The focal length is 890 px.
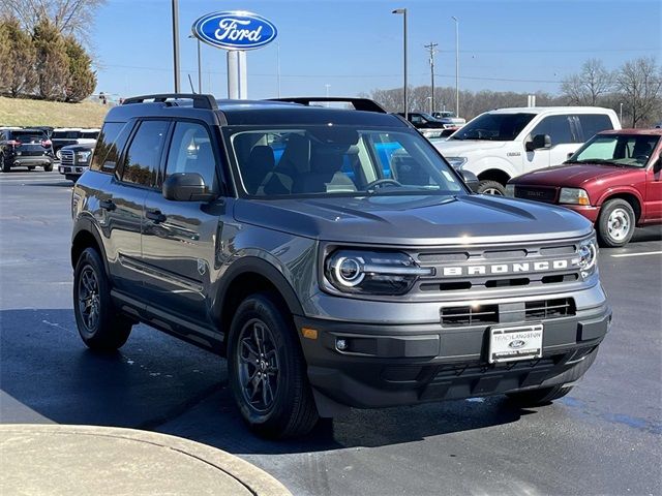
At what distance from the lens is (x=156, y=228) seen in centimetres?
602

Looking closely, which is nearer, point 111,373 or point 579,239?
point 579,239

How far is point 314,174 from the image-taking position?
5586 millimetres

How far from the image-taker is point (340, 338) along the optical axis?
172 inches

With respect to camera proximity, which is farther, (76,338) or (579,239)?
(76,338)

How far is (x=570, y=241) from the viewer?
189 inches

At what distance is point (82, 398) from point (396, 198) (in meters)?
2.46

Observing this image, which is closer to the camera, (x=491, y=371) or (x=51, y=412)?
(x=491, y=371)

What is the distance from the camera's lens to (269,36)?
20938 mm

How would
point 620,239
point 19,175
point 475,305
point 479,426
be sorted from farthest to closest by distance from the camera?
point 19,175 → point 620,239 → point 479,426 → point 475,305

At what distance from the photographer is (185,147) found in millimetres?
6035

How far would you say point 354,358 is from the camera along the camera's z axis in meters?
4.36

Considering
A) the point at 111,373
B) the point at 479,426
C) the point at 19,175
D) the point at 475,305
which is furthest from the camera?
the point at 19,175

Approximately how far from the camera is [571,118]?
15.7 m

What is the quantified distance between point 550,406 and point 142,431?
2.55 metres

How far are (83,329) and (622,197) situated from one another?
867 centimetres

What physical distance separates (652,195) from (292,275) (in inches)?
390

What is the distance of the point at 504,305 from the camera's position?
447cm

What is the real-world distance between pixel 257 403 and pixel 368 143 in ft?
6.43

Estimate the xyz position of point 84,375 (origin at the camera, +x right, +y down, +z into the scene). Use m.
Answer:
(-1.79, 0.93, 6.44)

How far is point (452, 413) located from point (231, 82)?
1614 centimetres

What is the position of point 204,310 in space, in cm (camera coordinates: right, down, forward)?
(-78, 39, 549)

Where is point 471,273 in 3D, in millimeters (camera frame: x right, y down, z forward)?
(701, 127, 4438)
